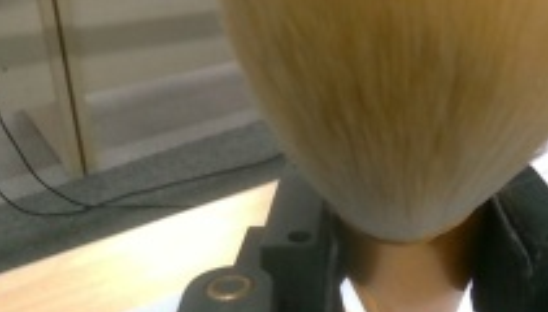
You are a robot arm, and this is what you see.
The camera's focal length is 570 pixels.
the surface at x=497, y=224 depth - 8 centimeters.
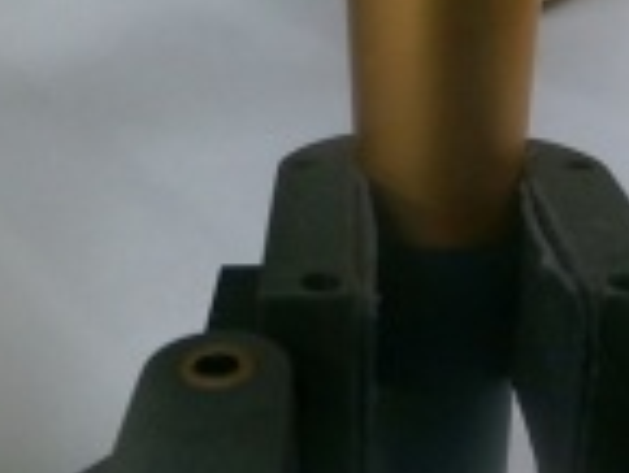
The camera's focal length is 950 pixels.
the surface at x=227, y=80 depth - 36 centimeters.
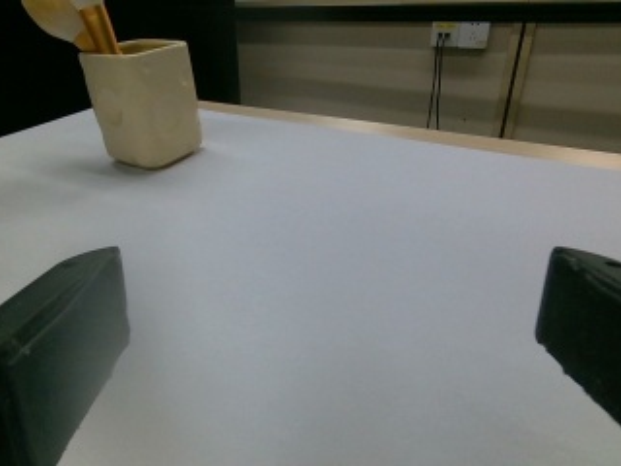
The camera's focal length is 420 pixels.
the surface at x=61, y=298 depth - 7 centimeters.
